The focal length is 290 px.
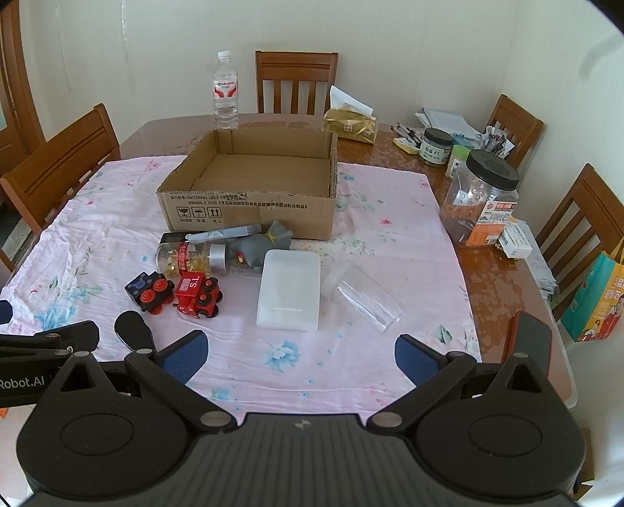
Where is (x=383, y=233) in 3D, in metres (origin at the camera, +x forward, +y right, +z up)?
(0.433, 0.125, 0.053)

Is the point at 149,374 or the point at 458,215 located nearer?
the point at 149,374

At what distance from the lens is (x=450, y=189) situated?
1.391 feet

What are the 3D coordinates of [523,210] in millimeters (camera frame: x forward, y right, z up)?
(1048, 1032, 267)

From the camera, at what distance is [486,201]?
35.0 centimetres

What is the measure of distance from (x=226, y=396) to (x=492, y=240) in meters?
0.46

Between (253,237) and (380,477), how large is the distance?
1.096 ft

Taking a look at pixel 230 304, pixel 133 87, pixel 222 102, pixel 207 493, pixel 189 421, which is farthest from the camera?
pixel 133 87

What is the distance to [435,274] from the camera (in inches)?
15.08

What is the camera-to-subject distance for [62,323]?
11.64 inches

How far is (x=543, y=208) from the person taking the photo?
0.90m

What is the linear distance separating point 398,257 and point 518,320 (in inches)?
8.01

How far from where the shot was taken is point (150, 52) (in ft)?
3.42

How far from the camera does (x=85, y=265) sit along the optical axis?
1.188ft

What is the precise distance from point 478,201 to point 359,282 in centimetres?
23.2

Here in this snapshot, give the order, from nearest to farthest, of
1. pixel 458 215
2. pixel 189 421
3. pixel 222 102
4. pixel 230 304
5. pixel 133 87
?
1. pixel 189 421
2. pixel 230 304
3. pixel 458 215
4. pixel 222 102
5. pixel 133 87

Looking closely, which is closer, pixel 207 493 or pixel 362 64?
pixel 207 493

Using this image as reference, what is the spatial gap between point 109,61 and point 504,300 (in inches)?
76.58

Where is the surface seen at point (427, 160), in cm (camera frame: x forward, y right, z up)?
(60.2, 29.4, 25.0)

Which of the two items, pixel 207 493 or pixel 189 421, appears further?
pixel 189 421

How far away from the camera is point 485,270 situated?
1.296 ft

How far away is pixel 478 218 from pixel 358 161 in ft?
0.99

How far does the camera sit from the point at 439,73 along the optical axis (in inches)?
43.33
